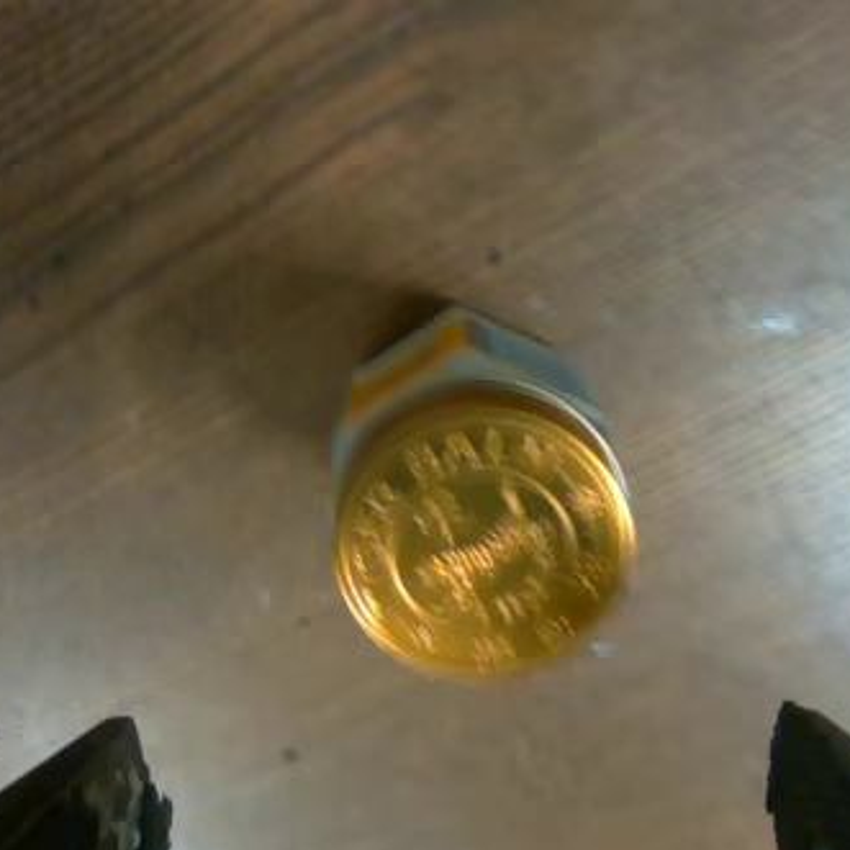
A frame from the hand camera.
* **range to the gold-lidded little jar from gripper tips:** 3.3 centimeters
